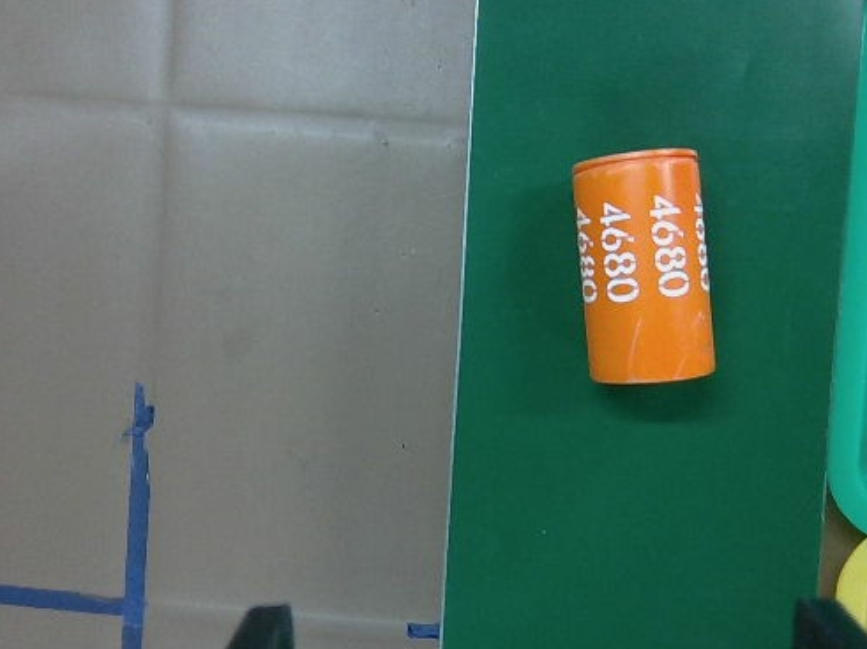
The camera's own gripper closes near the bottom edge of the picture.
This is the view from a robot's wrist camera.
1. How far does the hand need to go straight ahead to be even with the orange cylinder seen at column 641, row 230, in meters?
0.135 m from the fingertips.
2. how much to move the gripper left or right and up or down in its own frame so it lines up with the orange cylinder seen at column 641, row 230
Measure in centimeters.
Go 4.5 cm to the right and 8.0 cm up.
